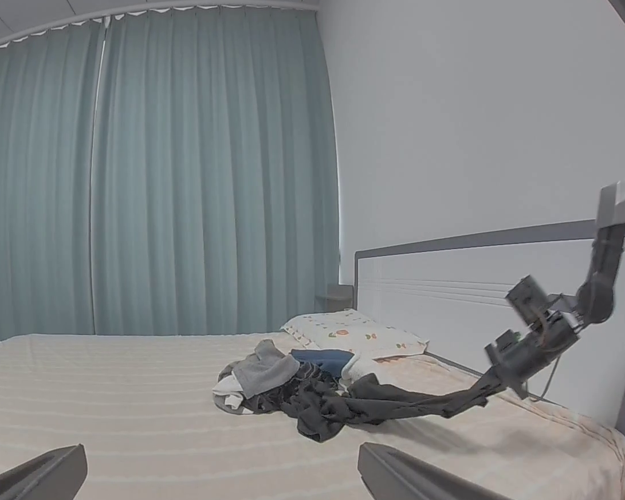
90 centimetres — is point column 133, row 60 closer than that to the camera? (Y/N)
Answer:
N
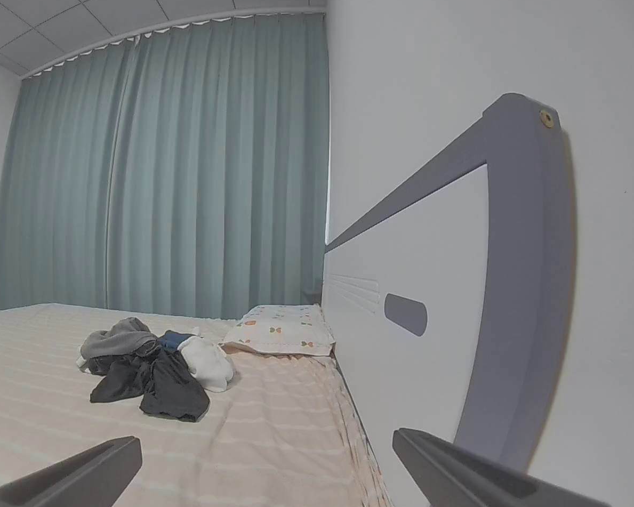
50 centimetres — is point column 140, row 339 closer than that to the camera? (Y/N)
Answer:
N
